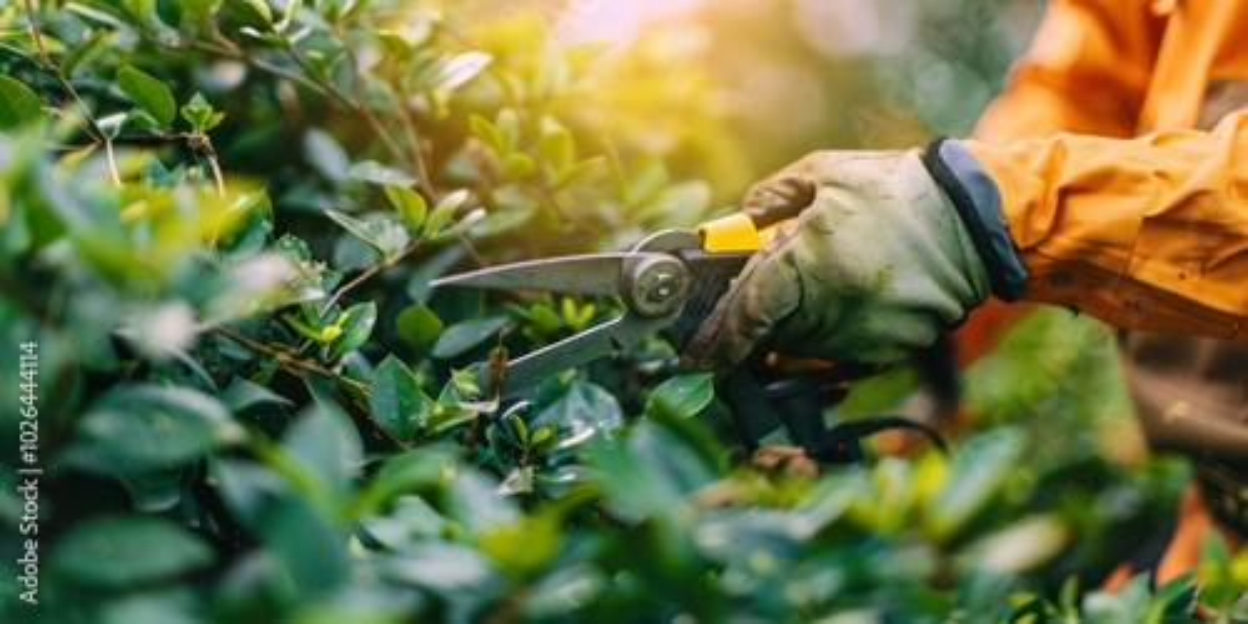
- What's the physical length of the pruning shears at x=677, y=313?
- Approximately 25.5 cm.
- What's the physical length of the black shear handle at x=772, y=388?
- Approximately 14.8 cm.
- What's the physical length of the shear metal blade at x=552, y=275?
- Approximately 11.2 cm.
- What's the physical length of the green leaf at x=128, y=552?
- Approximately 5.7 cm.
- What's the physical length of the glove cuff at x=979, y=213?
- Approximately 9.5 cm.
